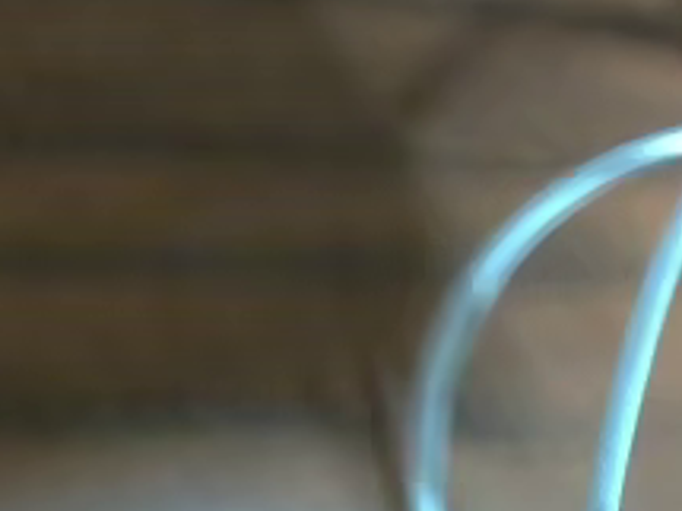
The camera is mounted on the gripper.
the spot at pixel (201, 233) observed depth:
11.5 cm.
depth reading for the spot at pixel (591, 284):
13.0 cm.
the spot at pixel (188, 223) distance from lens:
11.4 cm.
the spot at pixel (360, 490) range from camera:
12.3 cm.
